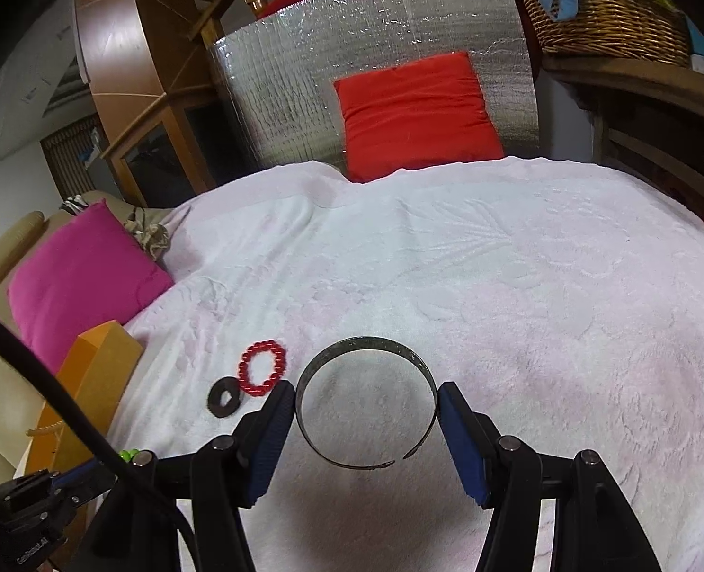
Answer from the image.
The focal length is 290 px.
> Say whether pixel <210, 280> sits closer to the lens than pixel <478, 255> does. True or false?
False.
> From this vantage point, how far off is pixel <589, 367>? No need to be exact. Reply in plain English.
Maybe 14 centimeters.
> For this image, determine the depth of pixel <429, 70>. No need to be exact. Reply in plain English.
Pixel <429, 70> sits about 62 centimeters away.
> Please report the distance between the lens and pixel <437, 472>. No need to be exact. Reply in plain English.
Looks like 13 centimeters.
> I'd like the distance from the camera to pixel <430, 295>. No need to be exact. Reply in plain English.
Somewhere near 24 centimeters.
> Work out how far pixel <283, 157> is from the camera's viewpoint. No need to be exact. Reply in plain English.
Approximately 96 centimeters.
> So how far is pixel <437, 472> from pixel <429, 70>? No need to be exact. Reply in plain English.
I'd say 88 centimeters.
